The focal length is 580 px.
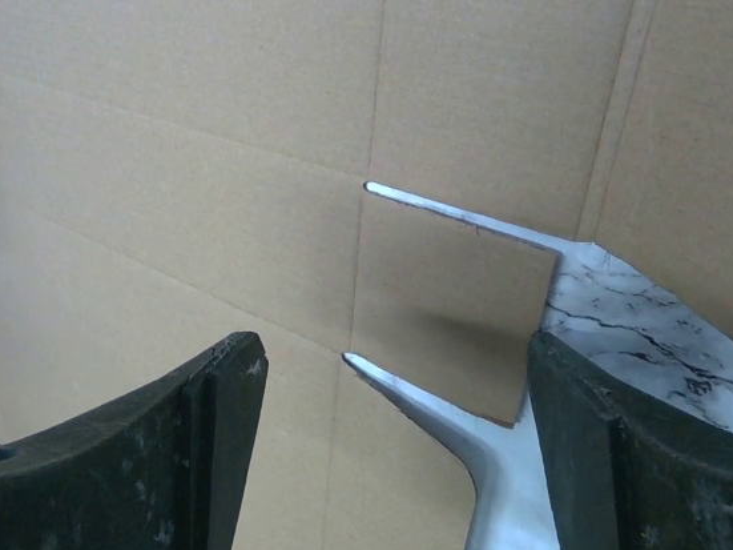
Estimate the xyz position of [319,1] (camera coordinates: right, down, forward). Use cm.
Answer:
(-1.2, -7.3, 15.5)

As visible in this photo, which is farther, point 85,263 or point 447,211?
point 85,263

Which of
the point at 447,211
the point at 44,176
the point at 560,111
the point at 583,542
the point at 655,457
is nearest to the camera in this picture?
the point at 655,457

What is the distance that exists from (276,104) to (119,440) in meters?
0.119

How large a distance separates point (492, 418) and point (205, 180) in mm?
125

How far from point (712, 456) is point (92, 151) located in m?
0.240

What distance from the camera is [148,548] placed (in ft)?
0.290

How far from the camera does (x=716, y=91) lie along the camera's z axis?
0.355ft

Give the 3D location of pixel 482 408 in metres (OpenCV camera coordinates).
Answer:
(0.034, 0.039, 0.167)

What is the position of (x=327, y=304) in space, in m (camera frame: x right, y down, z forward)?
(-0.012, 0.009, 0.189)

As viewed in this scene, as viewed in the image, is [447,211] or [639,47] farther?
[447,211]

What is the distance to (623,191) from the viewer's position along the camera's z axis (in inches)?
4.91

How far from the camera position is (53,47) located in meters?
0.232

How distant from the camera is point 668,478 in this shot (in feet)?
0.206

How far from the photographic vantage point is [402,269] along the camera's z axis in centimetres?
16.7

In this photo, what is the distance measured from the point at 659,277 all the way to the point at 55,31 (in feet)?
0.757

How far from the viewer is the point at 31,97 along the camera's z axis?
253mm

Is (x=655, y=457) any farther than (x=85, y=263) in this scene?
No

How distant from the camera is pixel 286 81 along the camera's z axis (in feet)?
0.559

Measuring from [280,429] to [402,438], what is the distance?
0.058 m

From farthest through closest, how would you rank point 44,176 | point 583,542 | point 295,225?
point 44,176
point 295,225
point 583,542

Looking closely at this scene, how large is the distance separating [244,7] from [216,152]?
0.048 metres

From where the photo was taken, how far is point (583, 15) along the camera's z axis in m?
0.118
